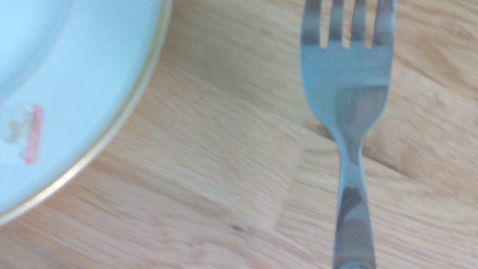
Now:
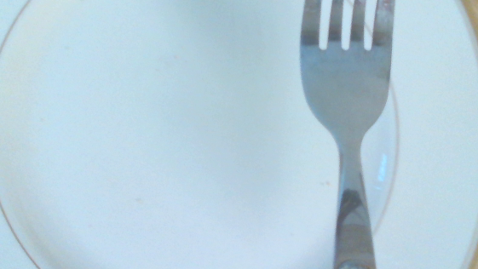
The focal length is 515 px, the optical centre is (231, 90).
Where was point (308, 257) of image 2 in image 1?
[25, 51]
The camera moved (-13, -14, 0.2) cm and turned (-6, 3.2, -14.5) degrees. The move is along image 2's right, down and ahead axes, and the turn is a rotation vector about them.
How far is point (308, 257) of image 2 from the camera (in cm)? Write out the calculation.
Same point in image 1: (25, 51)
Lens distortion: small
Corrected for the turn = (25, 51) rotated by (6, -3.2, 14.5) degrees = (11, -62)
Parallax in y = -62 - 257 = -319 px
Pixels from centre = -62 - 90 = -152 px
Depth = (focal length * move down - pixels from centre * move ahead) / parallax = (515 * (-14) - (-152) * 0.2) / (-319) = (-7210 - (-30.4)) / (-319) = -7179.6 / (-319) = 22.5 cm
